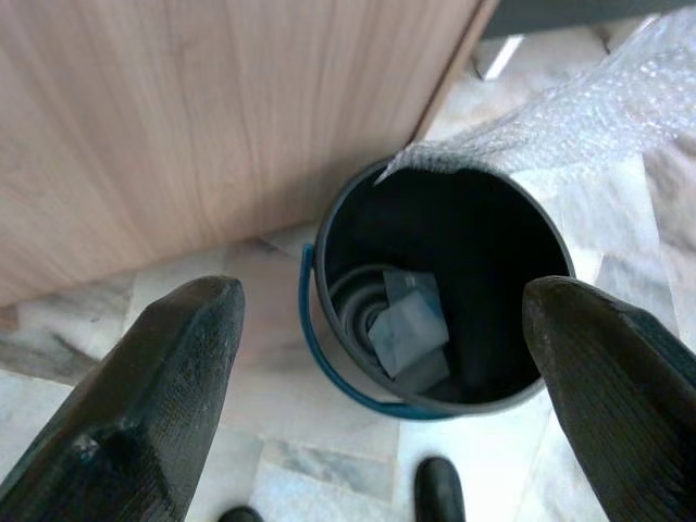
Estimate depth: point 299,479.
~61.4 cm

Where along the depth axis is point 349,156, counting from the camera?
~51.4 cm

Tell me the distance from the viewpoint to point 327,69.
~36.6 cm

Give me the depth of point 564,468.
~68.2 cm

